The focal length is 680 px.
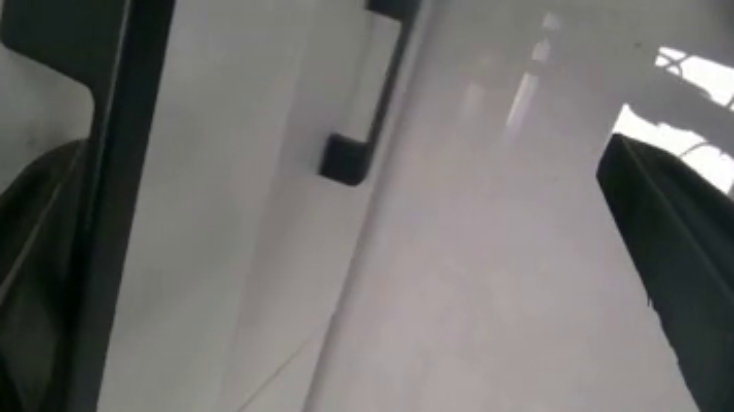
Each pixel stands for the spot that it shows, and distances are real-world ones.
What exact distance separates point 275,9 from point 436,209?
0.347 metres

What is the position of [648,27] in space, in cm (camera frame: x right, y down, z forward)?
(17.7, -11.3, 44.8)

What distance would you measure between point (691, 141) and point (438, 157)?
0.165 m

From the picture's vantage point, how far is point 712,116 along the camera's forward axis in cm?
45.0

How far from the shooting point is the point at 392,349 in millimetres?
557

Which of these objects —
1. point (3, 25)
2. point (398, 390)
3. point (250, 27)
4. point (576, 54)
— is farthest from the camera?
point (398, 390)

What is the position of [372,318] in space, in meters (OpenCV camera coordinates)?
(0.002, 0.091, 0.558)

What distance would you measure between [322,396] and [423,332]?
0.381 feet

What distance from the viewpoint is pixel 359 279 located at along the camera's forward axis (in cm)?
55.6

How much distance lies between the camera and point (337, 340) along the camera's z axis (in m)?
0.578

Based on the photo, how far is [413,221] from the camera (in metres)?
0.527

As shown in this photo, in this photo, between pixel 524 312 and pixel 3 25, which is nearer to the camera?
pixel 3 25

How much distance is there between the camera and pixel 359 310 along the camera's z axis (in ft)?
1.839

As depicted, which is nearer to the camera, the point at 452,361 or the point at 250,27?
the point at 250,27

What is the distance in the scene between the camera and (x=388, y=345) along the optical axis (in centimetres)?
55.8

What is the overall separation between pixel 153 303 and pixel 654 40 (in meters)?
0.379

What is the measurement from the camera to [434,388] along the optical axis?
55.4 centimetres

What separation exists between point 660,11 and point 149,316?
0.386m

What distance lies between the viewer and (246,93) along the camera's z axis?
18.9 centimetres

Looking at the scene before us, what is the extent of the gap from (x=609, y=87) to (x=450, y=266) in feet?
0.555

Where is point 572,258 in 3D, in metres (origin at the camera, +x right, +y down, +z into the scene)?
(0.142, 0.037, 0.497)

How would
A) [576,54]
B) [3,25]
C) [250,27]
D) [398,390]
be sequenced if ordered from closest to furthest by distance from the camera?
[3,25] < [250,27] < [576,54] < [398,390]

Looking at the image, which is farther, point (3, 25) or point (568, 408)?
point (568, 408)
